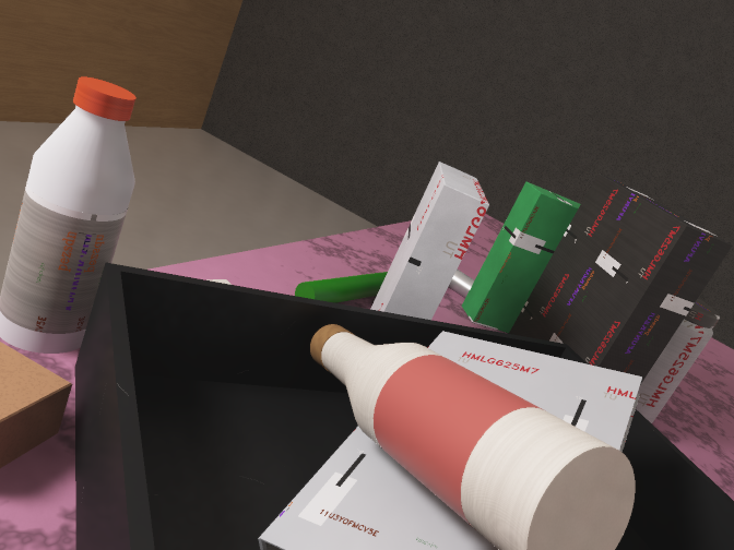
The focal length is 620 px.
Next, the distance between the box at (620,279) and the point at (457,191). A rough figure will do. around 207 millimetres
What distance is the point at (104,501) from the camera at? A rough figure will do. around 259 millimetres
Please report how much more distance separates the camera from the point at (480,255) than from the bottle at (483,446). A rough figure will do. around 777 millimetres
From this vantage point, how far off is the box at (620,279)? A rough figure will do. around 574 millimetres
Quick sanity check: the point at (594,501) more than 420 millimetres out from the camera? no
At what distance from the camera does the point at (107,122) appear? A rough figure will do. around 360 millimetres
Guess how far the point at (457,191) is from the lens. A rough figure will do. around 480 millimetres
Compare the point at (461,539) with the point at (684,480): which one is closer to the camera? the point at (461,539)
